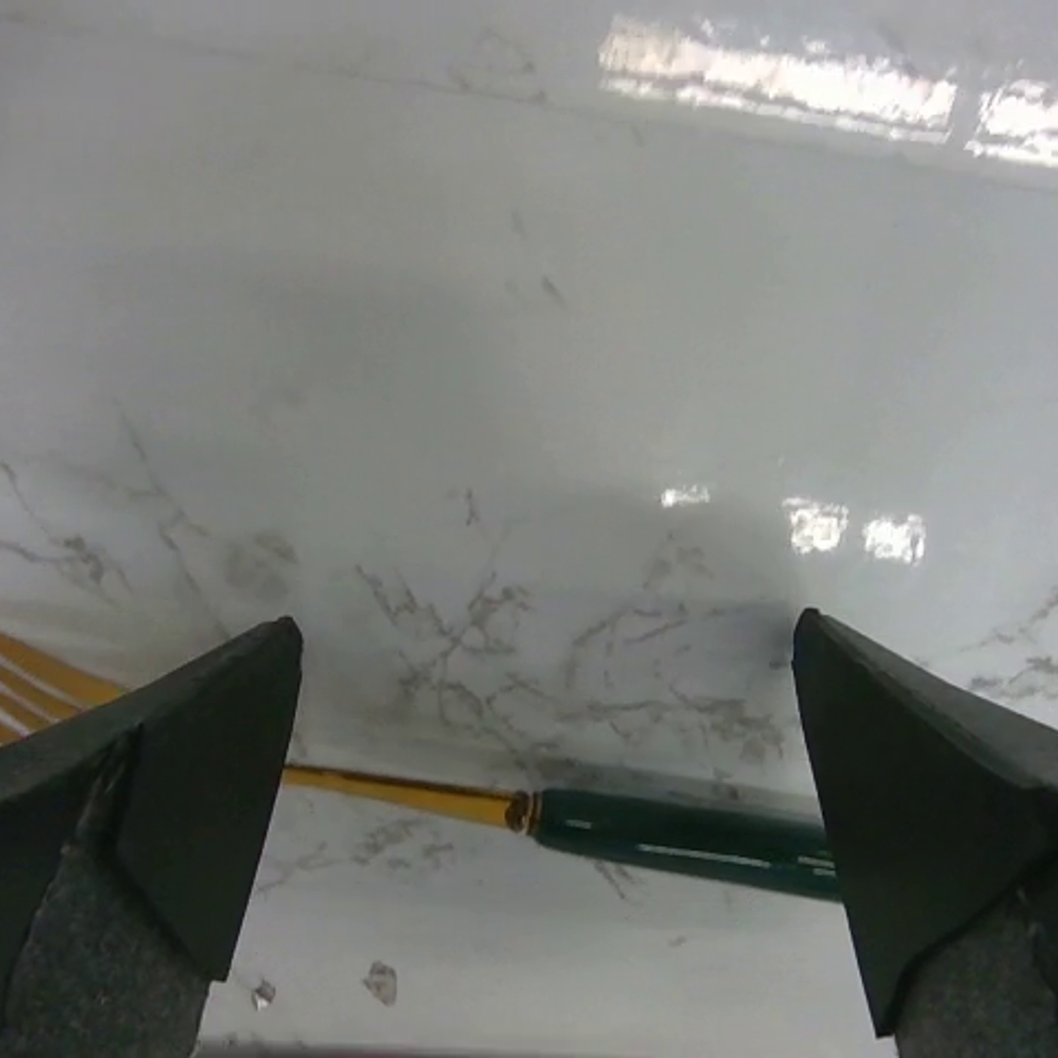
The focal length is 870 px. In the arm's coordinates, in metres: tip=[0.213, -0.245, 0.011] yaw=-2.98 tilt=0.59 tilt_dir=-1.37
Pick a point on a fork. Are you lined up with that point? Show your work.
Fork: pixel (18, 688)
Going straight down, the gripper lands at: (543, 631)
Error right in the image ≈ -0.094 m
Error up in the image ≈ -0.009 m
Image right, in the arm's axes = (cos(yaw), sin(yaw)) = (cos(-2.98), sin(-2.98)) = (-0.987, -0.161)
Image up, in the arm's axes = (-sin(yaw), cos(yaw)) = (0.161, -0.987)
Move = error right * image right + error up * image up = -0.094 * (-0.987, -0.161) + (-0.009) * (0.161, -0.987) = (0.091, 0.024) m
Goal = tip + move = (0.213, -0.245) + (0.091, 0.024) = (0.304, -0.221) m
Length of the move = sqrt(0.091^2 + 0.024^2) = 0.094 m
Lined up (within 0.02 m)? 0.094 >= 0.02, so no
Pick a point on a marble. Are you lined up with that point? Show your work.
Marble: pixel (532, 347)
Going straight down, the gripper lands at: (543, 631)
Error right in the image ≈ -0.001 m
Error up in the image ≈ 0.050 m
Image right, in the arm's axes = (cos(yaw), sin(yaw)) = (cos(-2.98), sin(-2.98)) = (-0.987, -0.161)
Image up, in the arm's axes = (-sin(yaw), cos(yaw)) = (0.161, -0.987)
Move = error right * image right + error up * image up = -0.001 * (-0.987, -0.161) + 0.050 * (0.161, -0.987) = (0.009, -0.049) m
Goal = tip + move = (0.213, -0.245) + (0.009, -0.049) = (0.222, -0.294) m
Length of the move = sqrt(0.009^2 + (-0.049)^2) = 0.050 m
Lined up (within 0.02 m)? 0.050 >= 0.02, so no
